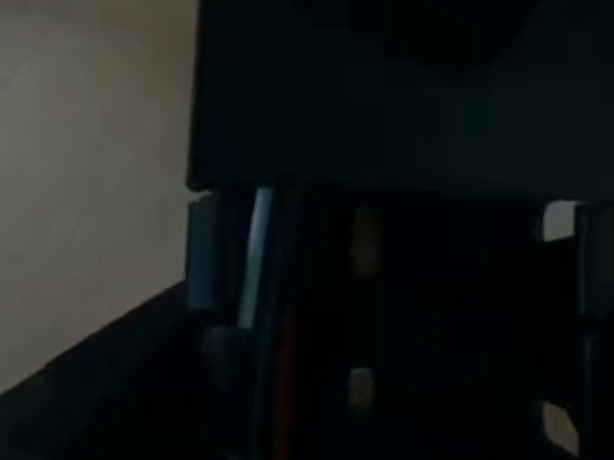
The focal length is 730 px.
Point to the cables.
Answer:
(266,362)

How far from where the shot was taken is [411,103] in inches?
2.91

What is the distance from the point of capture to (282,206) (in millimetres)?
78

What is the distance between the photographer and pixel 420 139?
0.074 metres

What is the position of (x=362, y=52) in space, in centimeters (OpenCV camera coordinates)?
(0.6, -1.8, 7.4)

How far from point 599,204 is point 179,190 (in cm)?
6.8

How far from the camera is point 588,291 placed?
80 mm

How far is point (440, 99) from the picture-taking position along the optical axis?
0.242ft

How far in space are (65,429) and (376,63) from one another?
0.148 ft

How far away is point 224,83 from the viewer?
7.4 centimetres

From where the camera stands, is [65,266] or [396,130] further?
[65,266]

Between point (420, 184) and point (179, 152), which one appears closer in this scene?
point (420, 184)

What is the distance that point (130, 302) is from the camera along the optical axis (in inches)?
4.64

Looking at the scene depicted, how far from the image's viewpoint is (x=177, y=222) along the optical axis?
11.9cm

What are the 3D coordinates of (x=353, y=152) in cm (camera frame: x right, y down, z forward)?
(0.5, -0.8, 7.4)

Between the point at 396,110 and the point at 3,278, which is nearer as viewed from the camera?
the point at 396,110

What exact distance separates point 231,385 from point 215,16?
39 millimetres
